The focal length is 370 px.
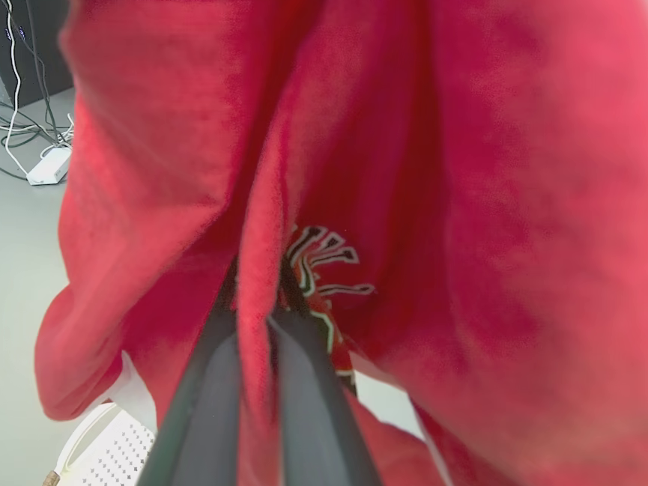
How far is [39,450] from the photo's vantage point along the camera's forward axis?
0.469 metres

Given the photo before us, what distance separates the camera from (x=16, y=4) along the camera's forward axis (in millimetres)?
1110

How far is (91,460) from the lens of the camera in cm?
38.0

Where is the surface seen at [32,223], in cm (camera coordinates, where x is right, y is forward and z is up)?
(-76.2, 84.1, 5.2)

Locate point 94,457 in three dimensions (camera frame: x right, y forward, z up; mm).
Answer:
(-269, 386, -256)

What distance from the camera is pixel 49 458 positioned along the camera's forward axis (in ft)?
1.520

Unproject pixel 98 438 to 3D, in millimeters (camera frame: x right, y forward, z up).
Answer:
(-265, 388, -233)

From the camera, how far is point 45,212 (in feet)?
2.885

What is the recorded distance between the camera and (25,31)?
117.9cm

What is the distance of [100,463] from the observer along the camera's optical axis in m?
0.394

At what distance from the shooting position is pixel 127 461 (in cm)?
43.8

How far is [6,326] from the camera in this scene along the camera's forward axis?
611 mm
